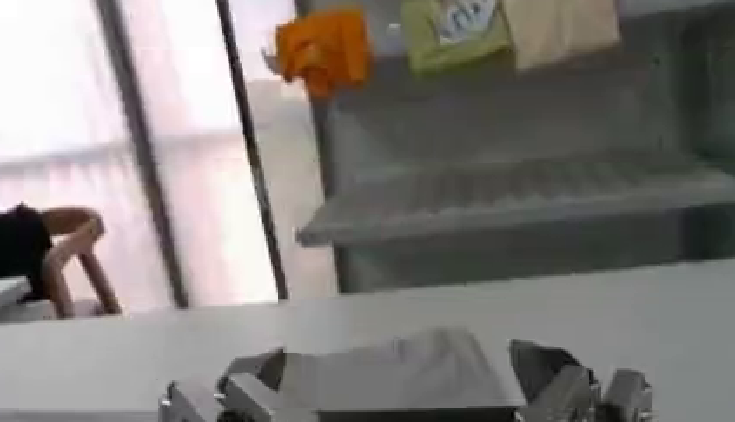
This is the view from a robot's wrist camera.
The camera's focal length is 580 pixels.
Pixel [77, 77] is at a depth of 6.5 ft.
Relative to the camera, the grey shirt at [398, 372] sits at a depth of 1.6 ft.
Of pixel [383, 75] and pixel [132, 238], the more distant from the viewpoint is pixel [132, 238].
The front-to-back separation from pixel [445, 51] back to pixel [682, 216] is 1.0 ft.
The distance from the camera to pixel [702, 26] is 4.3 ft.
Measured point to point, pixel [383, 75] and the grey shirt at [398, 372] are 3.7 ft apart.
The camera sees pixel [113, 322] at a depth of 2.4 ft.
